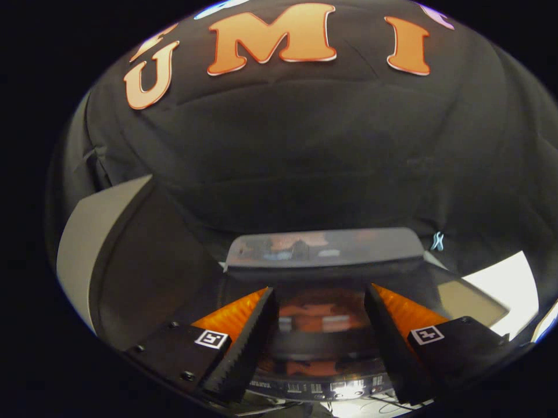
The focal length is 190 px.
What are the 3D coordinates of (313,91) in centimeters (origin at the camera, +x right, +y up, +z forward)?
(7.3, 38.8, 42.9)

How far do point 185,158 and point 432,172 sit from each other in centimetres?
98.2

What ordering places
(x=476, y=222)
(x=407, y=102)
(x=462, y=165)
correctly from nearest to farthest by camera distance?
(x=407, y=102) → (x=462, y=165) → (x=476, y=222)

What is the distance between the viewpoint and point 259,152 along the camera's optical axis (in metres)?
0.593

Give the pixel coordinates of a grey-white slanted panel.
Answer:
(88, 238)

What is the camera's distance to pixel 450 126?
40.0 centimetres

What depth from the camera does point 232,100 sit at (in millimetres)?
462

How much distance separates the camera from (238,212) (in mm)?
795

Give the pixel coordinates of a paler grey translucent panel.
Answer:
[326, 246]

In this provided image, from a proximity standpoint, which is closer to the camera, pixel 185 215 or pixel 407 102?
pixel 407 102

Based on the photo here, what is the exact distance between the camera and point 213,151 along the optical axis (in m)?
0.597

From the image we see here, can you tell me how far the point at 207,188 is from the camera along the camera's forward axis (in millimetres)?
715

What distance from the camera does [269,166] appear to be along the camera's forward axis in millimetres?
627

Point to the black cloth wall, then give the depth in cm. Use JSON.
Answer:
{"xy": [319, 157], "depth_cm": 58.7}

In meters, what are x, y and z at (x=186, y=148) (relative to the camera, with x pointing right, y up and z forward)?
(-0.350, 0.247, 0.589)

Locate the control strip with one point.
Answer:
(314, 388)

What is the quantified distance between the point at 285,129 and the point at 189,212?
0.611 m

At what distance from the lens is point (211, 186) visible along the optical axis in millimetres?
707

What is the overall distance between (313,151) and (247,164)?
0.744ft

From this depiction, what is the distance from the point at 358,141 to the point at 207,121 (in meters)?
0.503

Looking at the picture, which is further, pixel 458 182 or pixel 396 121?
pixel 458 182
